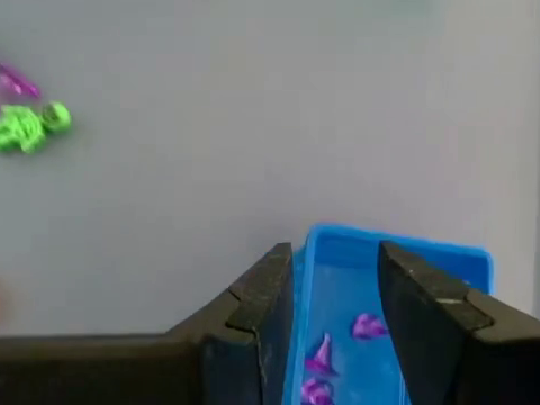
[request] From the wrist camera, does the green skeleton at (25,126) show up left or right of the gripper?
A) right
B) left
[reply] B
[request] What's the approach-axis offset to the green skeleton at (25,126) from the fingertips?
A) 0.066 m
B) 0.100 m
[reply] A
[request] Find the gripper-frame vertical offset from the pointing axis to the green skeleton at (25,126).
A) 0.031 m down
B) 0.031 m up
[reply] B
